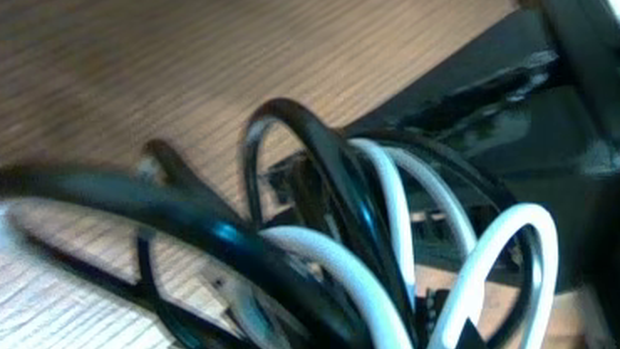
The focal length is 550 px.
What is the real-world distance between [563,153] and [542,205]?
13mm

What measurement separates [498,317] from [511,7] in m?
0.215

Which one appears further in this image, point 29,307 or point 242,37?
point 242,37

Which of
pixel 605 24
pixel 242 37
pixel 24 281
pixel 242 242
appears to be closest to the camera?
pixel 242 242

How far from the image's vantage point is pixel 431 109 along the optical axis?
0.119 metres

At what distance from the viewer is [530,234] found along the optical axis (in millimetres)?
107

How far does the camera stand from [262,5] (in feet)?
0.814

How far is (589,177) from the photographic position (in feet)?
0.314

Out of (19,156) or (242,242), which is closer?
(242,242)

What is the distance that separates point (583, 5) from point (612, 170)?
43 mm

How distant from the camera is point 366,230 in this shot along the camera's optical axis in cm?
9.1

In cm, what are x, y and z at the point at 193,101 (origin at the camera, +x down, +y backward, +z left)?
(-3.0, -22.7, 4.6)

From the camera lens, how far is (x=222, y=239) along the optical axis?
7.8cm

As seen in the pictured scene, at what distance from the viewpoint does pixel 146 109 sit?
0.217 meters

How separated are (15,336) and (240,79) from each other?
0.394ft

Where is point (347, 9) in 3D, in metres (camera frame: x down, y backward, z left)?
(-0.086, -0.277, -0.020)

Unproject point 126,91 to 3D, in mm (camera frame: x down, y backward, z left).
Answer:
(-31, -213, 67)

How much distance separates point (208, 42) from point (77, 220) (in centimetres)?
8.4

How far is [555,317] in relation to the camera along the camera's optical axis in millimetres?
376

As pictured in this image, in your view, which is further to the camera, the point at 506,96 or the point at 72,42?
the point at 72,42

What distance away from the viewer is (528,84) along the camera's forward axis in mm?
111

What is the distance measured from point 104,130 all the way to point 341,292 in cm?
15.2

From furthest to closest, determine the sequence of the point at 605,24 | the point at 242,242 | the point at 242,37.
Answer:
1. the point at 242,37
2. the point at 605,24
3. the point at 242,242
